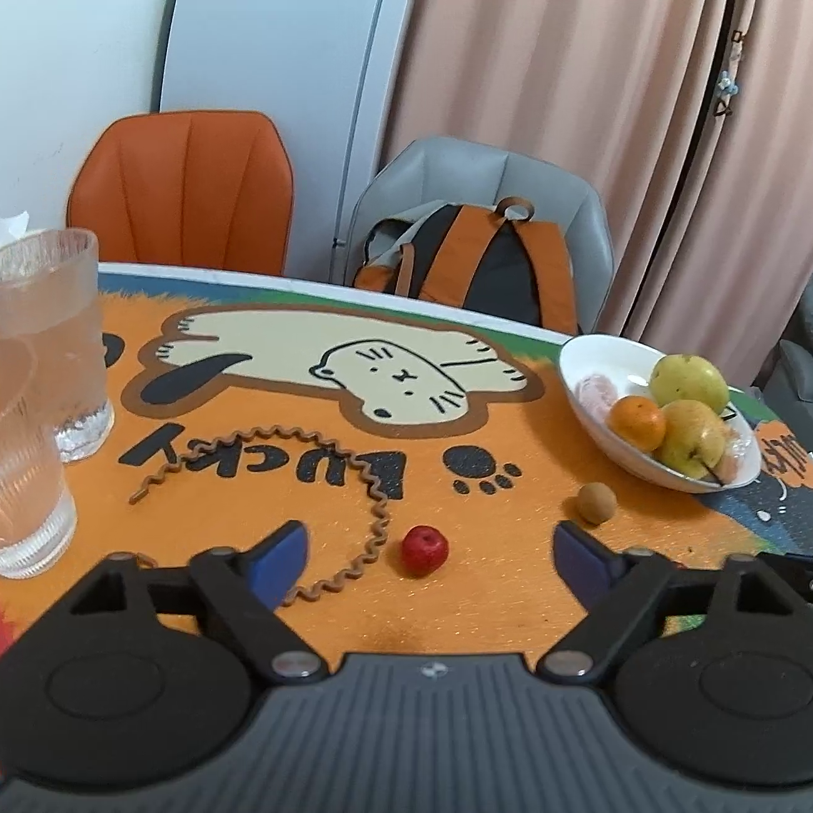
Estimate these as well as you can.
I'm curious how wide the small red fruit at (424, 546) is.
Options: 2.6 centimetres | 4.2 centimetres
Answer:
2.6 centimetres
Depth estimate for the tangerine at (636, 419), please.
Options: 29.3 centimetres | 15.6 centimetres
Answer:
29.3 centimetres
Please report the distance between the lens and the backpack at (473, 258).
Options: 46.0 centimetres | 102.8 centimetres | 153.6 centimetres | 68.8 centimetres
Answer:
68.8 centimetres
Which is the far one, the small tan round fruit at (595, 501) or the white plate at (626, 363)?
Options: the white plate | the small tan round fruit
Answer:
the white plate
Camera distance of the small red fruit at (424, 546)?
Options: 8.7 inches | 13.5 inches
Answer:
8.7 inches
